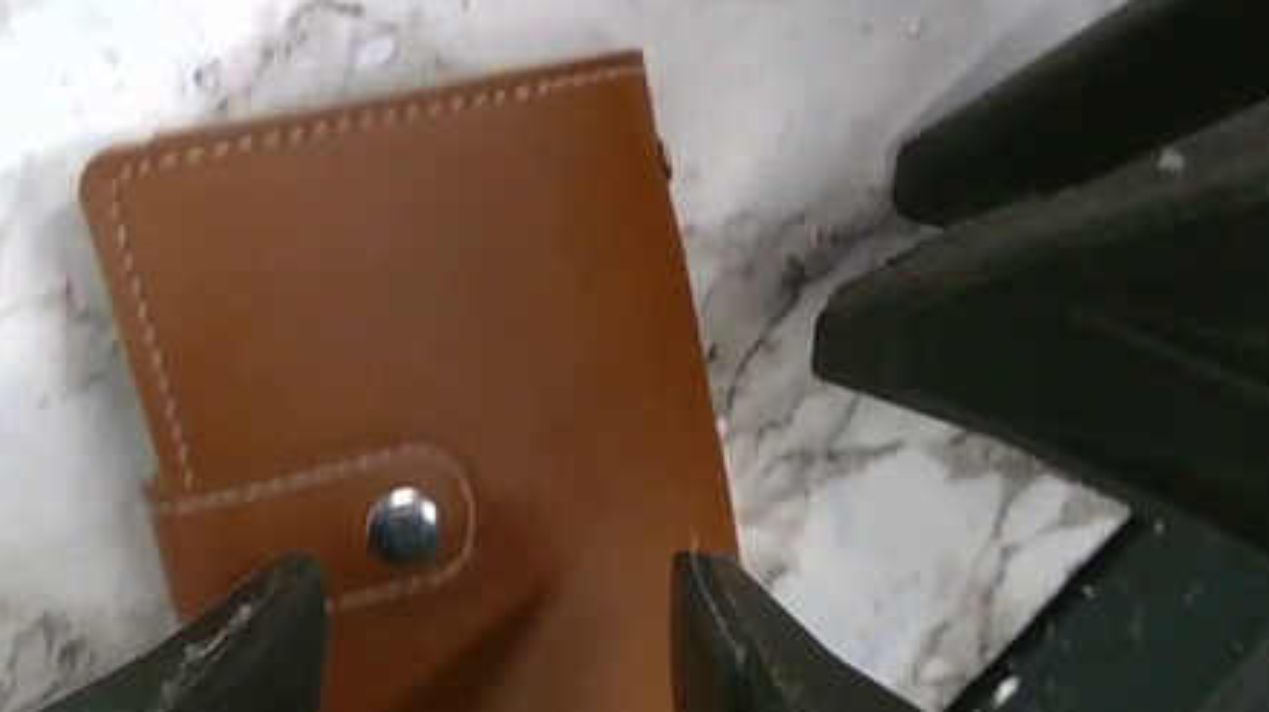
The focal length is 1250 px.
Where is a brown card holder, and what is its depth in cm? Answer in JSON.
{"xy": [393, 263], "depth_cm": 15.7}
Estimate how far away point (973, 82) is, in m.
0.214
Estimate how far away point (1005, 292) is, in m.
0.156
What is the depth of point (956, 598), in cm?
22.7
